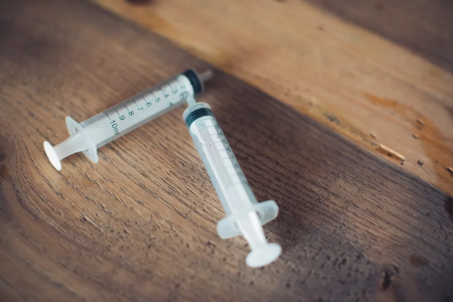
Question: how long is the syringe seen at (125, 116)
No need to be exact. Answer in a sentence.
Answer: End to end, the syringe seen at (125, 116) spans about 10 centimeters.

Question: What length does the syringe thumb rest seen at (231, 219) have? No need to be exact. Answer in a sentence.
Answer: The longest measurement of the syringe thumb rest seen at (231, 219) is around 3 centimeters.

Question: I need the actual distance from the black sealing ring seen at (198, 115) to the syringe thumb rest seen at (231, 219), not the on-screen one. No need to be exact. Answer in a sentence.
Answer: The distance from the black sealing ring seen at (198, 115) to the syringe thumb rest seen at (231, 219) is 6 centimeters.

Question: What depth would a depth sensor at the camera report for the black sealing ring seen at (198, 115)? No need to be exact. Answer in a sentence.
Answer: The photo places the black sealing ring seen at (198, 115) at a depth of 25 centimeters.

